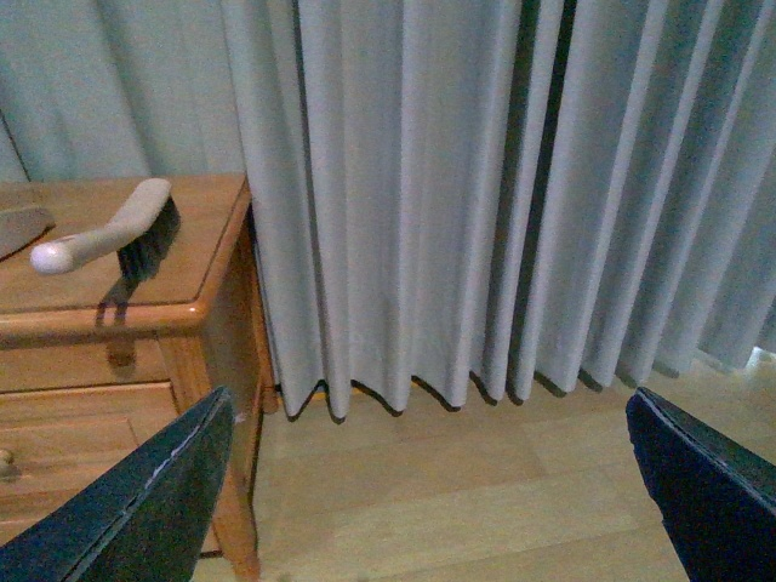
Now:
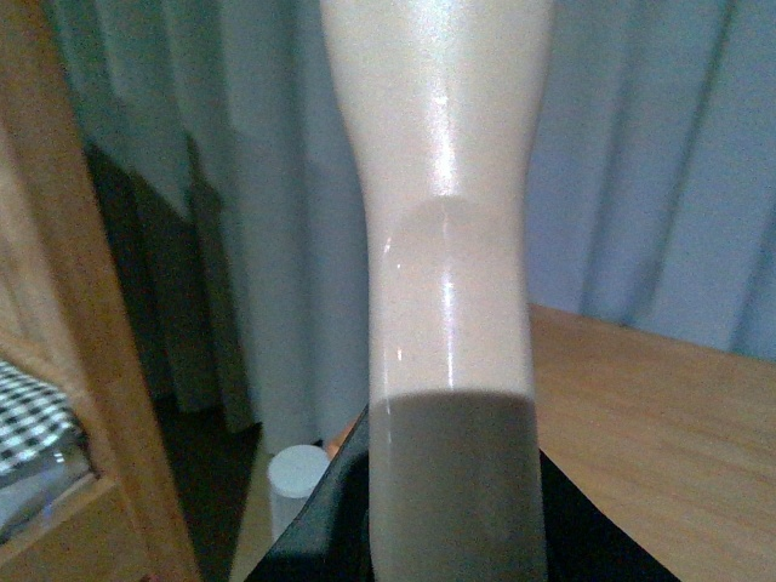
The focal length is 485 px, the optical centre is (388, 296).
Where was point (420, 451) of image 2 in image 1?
moved
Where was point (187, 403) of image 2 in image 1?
hidden
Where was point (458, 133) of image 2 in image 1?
out of view
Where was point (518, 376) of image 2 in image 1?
moved
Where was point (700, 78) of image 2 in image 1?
out of view
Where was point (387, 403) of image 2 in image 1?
moved
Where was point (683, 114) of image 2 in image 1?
out of view
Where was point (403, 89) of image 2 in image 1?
out of view
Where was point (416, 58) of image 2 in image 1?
out of view
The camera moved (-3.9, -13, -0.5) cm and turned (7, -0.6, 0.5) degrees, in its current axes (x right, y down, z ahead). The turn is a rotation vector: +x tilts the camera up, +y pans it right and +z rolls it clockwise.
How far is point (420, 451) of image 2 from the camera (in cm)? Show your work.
In image 1: it moved, so can't triangulate
Depth by eye ≈ 6.5 cm
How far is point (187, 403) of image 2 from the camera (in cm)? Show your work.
In image 1: hidden, so can't triangulate
Depth by eye ≈ 96.5 cm
